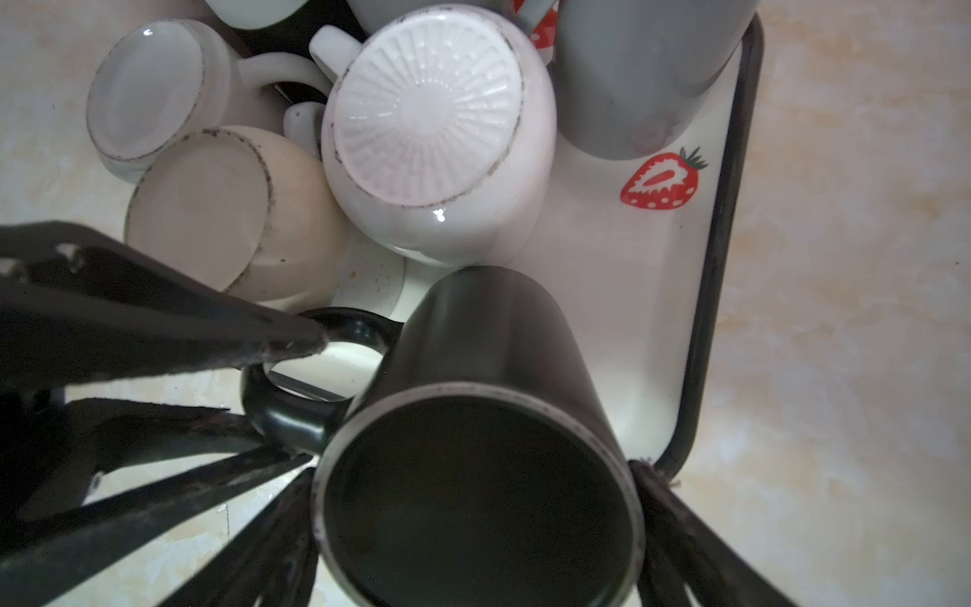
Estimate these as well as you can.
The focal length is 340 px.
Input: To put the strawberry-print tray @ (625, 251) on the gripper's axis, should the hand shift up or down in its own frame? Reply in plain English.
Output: It's up.
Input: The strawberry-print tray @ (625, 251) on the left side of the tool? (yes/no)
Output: no
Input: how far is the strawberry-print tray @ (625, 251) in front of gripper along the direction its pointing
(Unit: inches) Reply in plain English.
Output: I'd say 4.4 inches.
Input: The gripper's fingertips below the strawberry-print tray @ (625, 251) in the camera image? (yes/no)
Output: Yes.
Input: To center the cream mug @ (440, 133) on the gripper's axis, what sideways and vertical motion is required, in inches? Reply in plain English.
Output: It's 0.4 inches left and 3.1 inches up.
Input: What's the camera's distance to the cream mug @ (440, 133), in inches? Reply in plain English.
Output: 4.7 inches, roughly.
